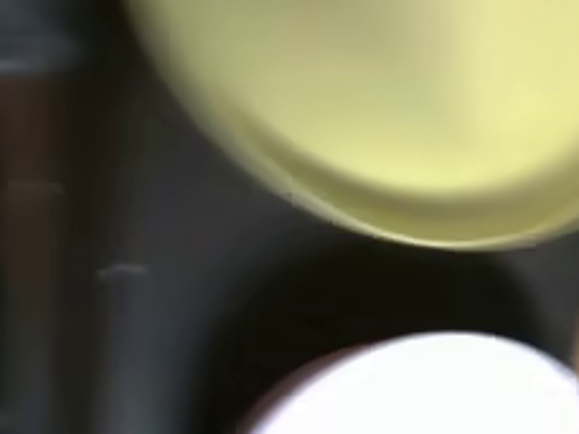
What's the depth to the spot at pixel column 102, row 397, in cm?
23.1 centimeters

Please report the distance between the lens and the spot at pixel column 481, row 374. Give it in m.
0.230 meters

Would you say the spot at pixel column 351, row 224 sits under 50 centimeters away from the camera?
yes

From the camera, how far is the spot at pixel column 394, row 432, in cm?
24.6 centimeters

